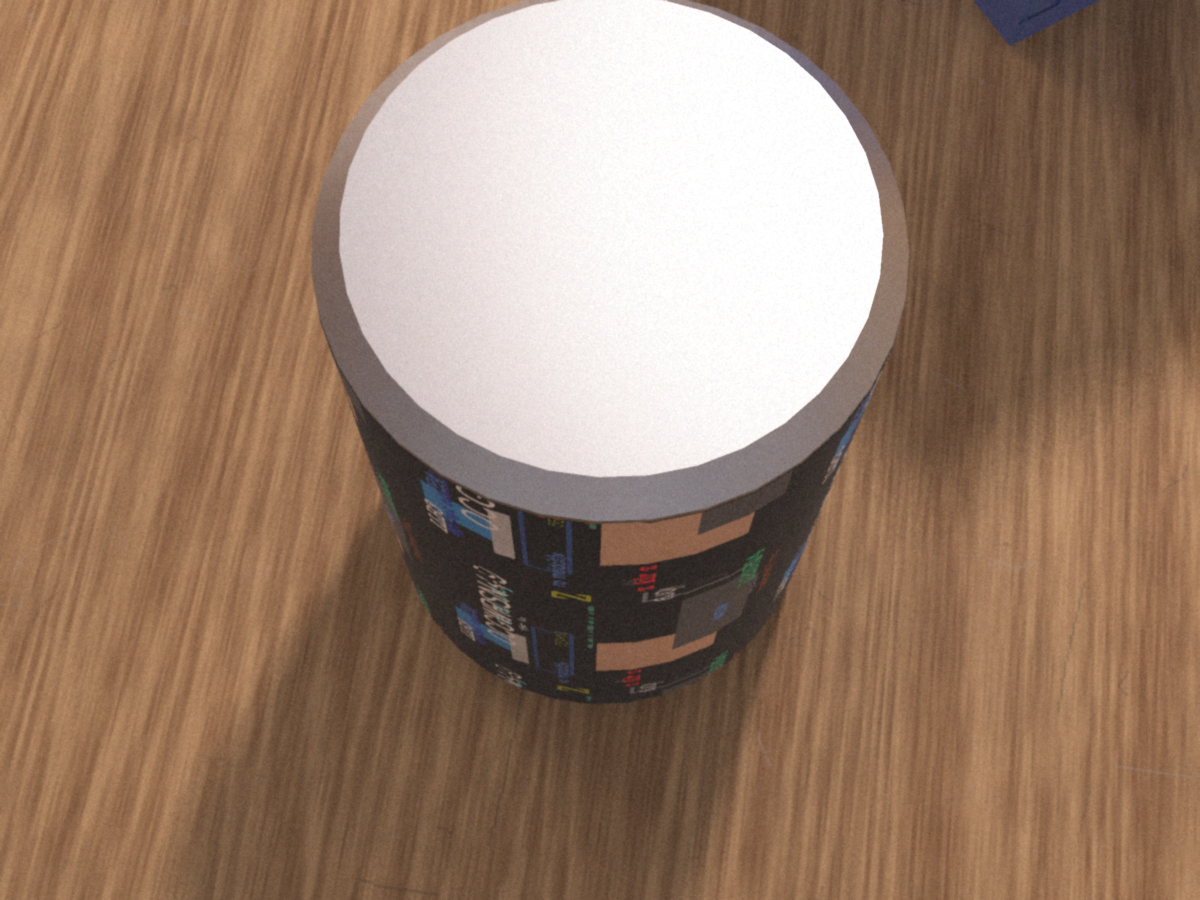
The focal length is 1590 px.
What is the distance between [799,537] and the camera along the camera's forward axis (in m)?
0.23

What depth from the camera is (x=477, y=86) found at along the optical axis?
200mm

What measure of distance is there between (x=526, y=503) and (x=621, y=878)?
11.2cm

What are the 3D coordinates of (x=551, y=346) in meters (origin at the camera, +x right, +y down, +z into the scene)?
(-0.006, -0.012, 0.188)

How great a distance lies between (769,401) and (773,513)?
0.070ft

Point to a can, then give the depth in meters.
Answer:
(607, 328), 0.189 meters

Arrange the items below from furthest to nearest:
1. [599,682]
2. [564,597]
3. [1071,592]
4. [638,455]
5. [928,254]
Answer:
1. [928,254]
2. [1071,592]
3. [599,682]
4. [564,597]
5. [638,455]

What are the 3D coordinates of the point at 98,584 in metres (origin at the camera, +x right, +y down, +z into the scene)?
(-0.091, 0.025, 0.291)

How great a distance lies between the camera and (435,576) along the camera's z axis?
0.24 m

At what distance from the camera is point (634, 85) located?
20.1 cm

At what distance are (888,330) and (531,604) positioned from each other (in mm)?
65

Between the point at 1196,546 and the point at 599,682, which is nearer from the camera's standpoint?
the point at 599,682

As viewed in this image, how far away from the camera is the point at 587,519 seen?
0.605 feet

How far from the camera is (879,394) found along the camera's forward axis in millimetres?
306

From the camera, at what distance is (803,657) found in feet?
0.94

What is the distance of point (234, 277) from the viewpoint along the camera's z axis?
1.027 ft

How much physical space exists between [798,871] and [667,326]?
0.408ft

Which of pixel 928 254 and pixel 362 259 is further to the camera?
pixel 928 254
